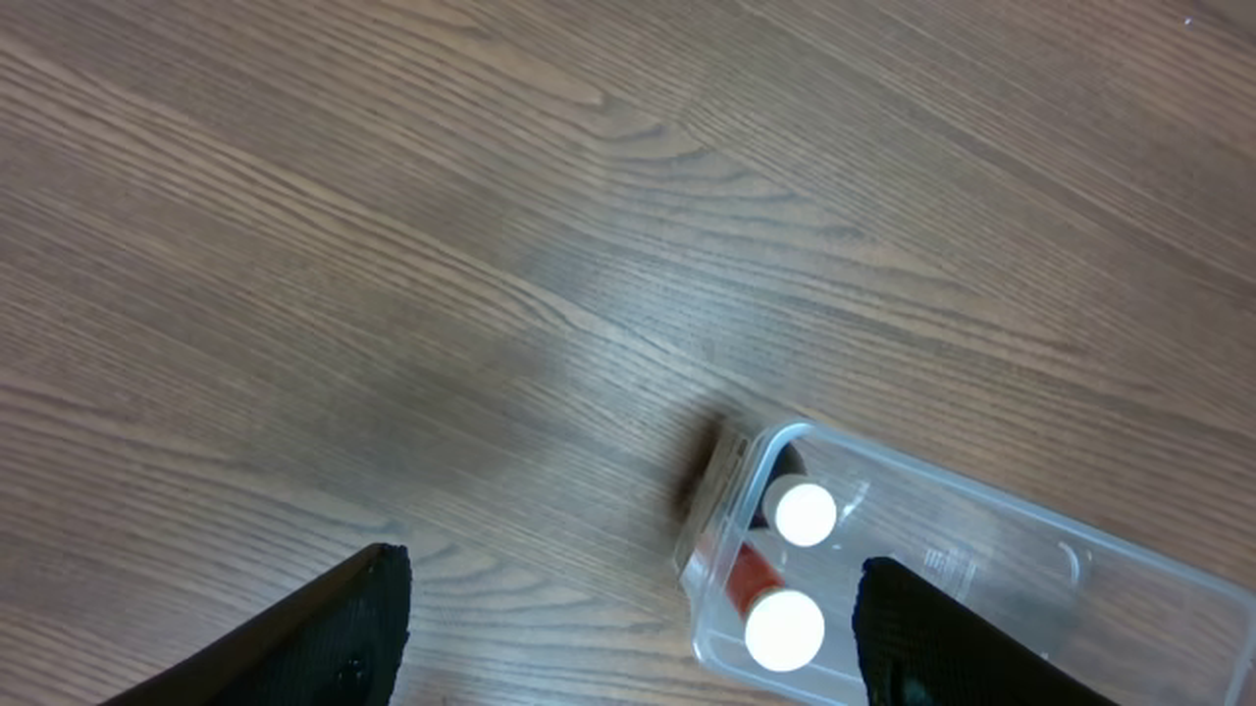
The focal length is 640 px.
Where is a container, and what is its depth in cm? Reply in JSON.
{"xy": [1135, 620], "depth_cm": 46.4}
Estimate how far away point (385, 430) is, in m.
0.372
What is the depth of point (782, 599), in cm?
27.1
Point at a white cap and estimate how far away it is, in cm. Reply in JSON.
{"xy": [787, 618], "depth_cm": 27.0}
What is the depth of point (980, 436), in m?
0.436
